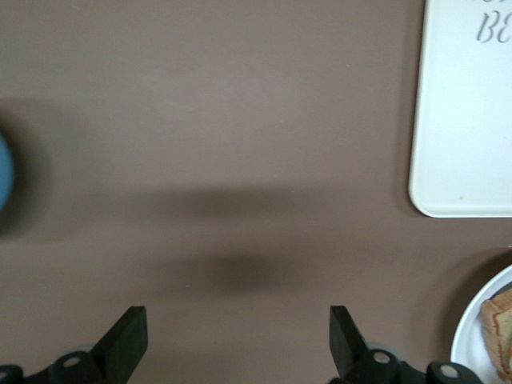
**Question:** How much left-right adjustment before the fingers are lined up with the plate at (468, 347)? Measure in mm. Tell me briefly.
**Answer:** It comes to 247 millimetres to the right.

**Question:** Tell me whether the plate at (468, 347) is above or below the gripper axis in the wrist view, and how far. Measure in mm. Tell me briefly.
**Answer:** Move 125 millimetres down.

